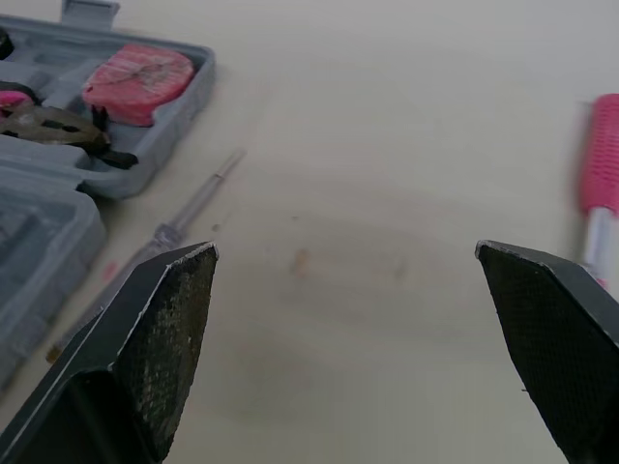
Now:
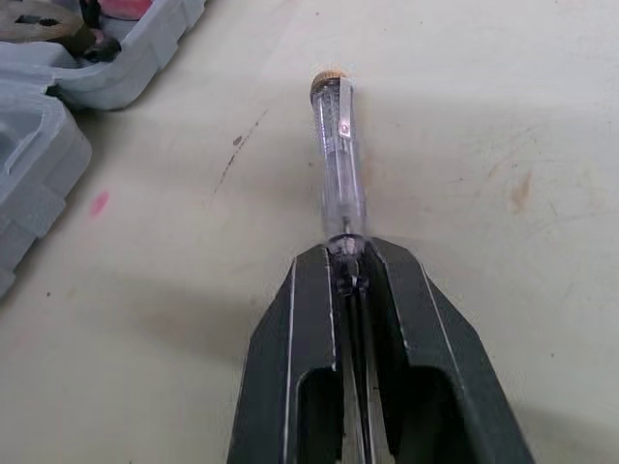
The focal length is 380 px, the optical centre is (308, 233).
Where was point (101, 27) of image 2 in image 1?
[106, 129]
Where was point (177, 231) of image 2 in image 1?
hidden
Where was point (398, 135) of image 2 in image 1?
[325, 230]
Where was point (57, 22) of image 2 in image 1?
[78, 130]
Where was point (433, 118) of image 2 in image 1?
[348, 219]
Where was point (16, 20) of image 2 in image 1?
[42, 124]
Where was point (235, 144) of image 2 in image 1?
[213, 230]
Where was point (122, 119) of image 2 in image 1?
[125, 205]
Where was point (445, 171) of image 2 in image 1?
[353, 256]
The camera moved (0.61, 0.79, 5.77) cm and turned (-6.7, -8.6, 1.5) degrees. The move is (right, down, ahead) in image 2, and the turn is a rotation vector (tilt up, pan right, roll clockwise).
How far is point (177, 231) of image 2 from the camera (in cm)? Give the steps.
Same point in image 1: hidden, so can't triangulate
Estimated depth ~ 11.2 cm
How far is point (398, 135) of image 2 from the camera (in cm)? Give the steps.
Same point in image 1: (325, 230)
Lens distortion: small
Corrected for the turn = (325, 230) rotated by (6.7, 8.6, -1.5) degrees = (383, 184)
Shift in y = 184 - 135 = 49 px
Pixels from centre = 184 - 233 = -49 px
Depth = (focal length * move down - pixels from centre * move ahead) / shift = (380 * 0.79 - (-49) * 5.77) / 49 = (300.2 - (-282.73)) / 49 = 582.93 / 49 = 11.9 cm
